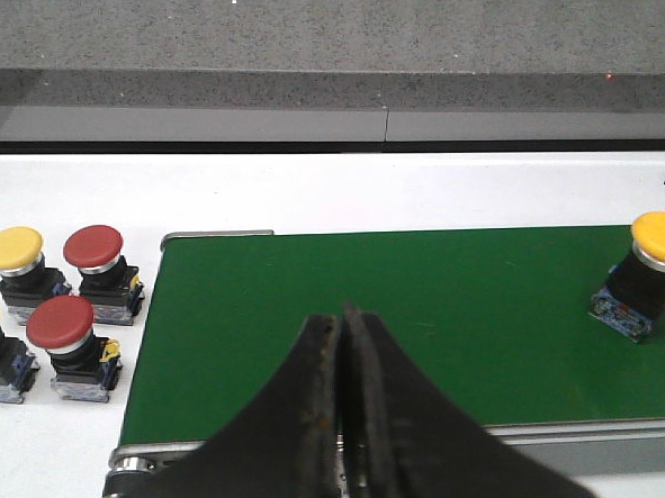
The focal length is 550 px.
Answer this for the image: the spot at pixel (x=280, y=398) closer to the camera than the spot at pixel (x=111, y=281)?
Yes
Which has the lower depth value, the spot at pixel (x=493, y=307) or the spot at pixel (x=318, y=483)? Tell me briefly.
That's the spot at pixel (x=318, y=483).
Looking at this photo, what's the depth of the spot at pixel (x=208, y=352)? Tell me briefly.
Estimated at 331 millimetres.
